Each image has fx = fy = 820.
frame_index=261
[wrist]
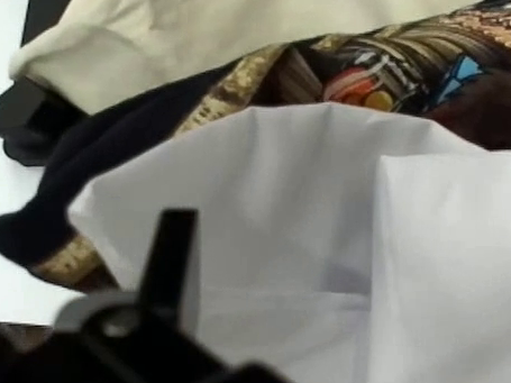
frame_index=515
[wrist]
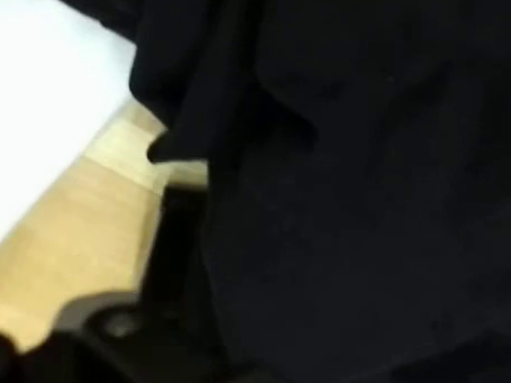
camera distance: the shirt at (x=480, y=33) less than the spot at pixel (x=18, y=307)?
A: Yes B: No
A
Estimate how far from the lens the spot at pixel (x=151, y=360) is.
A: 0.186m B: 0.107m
B
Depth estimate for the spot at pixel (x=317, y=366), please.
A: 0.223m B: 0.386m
B
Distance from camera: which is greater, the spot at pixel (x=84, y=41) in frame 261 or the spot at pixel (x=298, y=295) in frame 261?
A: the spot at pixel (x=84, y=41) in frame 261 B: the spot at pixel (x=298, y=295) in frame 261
A
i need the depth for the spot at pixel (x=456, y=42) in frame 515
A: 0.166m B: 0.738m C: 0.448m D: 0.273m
D
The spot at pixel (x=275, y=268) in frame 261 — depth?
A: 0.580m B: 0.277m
B
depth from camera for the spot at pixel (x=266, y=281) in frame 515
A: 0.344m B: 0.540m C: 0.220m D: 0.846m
A
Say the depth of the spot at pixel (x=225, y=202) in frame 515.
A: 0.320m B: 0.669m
A
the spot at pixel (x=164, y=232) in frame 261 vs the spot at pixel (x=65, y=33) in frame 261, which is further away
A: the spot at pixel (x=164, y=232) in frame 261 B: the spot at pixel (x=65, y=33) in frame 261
B
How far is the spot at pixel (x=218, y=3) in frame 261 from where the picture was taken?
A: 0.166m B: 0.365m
B
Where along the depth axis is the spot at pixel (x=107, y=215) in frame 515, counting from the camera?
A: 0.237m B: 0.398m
B
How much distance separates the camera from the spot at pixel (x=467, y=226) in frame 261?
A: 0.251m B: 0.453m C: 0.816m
A
